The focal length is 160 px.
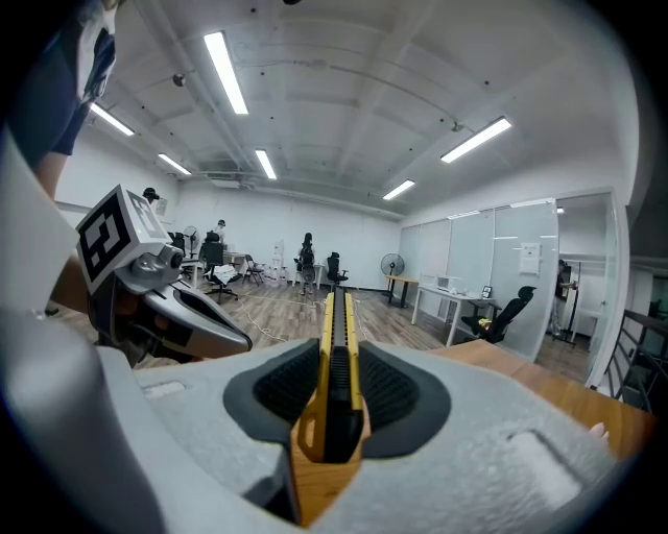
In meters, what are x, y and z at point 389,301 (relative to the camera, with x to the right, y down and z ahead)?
(1.534, 1.097, 4.357)

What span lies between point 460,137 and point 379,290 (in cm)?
498.6

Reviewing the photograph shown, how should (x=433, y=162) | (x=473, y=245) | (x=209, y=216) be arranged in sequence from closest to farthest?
(x=473, y=245)
(x=433, y=162)
(x=209, y=216)

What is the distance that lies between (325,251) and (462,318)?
14.050ft

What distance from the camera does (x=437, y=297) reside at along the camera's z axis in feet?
11.326

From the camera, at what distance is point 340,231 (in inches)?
212.77

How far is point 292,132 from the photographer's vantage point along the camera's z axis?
307.6 centimetres

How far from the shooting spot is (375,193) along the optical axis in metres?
4.702

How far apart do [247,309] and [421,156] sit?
4895mm

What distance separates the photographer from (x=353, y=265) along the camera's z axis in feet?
17.988

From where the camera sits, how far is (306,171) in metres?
4.807

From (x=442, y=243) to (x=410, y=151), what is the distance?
7.975 feet

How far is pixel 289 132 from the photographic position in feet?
10.119

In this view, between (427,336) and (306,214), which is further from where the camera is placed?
(306,214)

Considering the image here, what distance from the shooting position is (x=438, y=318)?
328.7cm

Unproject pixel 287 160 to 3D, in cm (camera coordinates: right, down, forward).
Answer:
(-149.5, -317.3, 420.1)

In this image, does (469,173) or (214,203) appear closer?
(469,173)

